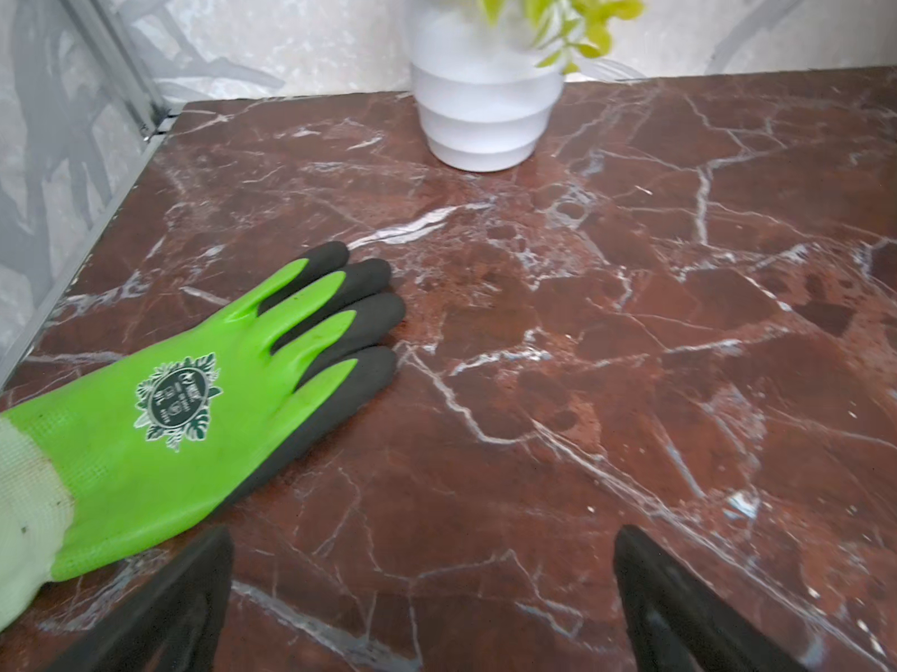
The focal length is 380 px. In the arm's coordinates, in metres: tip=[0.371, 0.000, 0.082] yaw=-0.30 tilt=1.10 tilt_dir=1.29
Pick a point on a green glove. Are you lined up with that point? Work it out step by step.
Green glove: pixel (105, 465)
Spot straight below the gripper: (433, 578)
Error right in the image ≈ -0.143 m
Error up in the image ≈ 0.039 m
Image right, in the arm's axes = (cos(yaw), sin(yaw)) = (cos(-0.30), sin(-0.30)) = (0.955, -0.296)
Image up, in the arm's axes = (-sin(yaw), cos(yaw)) = (0.296, 0.955)
Move = error right * image right + error up * image up = -0.143 * (0.955, -0.296) + 0.039 * (0.296, 0.955) = (-0.125, 0.080) m
New position = tip + move = (0.371, 0.000) + (-0.125, 0.080) = (0.246, 0.080) m
Distance to move = sqrt((-0.125)^2 + 0.080^2) = 0.148 m
Lined up (within 0.02 m)? 0.148 >= 0.02, so no
